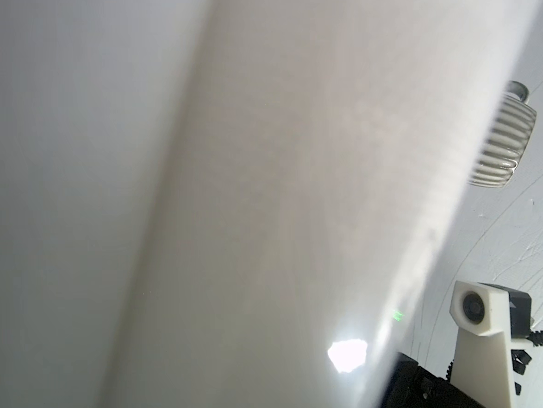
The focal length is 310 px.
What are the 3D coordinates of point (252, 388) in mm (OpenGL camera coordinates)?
(-4, -39, -75)

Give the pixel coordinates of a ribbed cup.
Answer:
(500, 139)

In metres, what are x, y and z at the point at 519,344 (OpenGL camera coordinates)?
(0.174, -0.092, -0.205)

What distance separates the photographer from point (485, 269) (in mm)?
516

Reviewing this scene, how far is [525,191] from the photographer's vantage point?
478 millimetres

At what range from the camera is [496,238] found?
1.654 ft

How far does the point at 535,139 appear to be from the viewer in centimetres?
46.6

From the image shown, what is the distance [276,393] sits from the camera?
2.57 inches

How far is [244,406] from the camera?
7.2cm

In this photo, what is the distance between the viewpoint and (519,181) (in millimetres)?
482

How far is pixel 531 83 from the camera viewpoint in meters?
0.463
